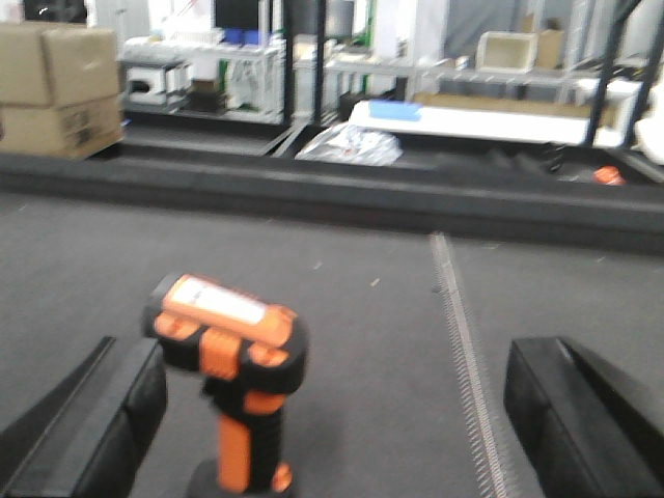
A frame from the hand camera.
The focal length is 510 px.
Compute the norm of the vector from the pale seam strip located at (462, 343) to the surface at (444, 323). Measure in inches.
2 in
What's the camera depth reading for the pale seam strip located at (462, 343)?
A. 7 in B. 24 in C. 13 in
B
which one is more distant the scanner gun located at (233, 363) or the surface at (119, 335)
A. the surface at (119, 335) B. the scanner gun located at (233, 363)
A
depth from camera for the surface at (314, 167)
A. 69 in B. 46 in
B
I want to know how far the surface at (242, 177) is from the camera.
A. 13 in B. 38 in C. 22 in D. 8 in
B
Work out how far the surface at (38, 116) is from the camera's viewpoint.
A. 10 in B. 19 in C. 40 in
C
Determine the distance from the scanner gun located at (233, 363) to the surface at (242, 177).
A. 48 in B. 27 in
B
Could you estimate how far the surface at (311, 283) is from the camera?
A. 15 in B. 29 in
B
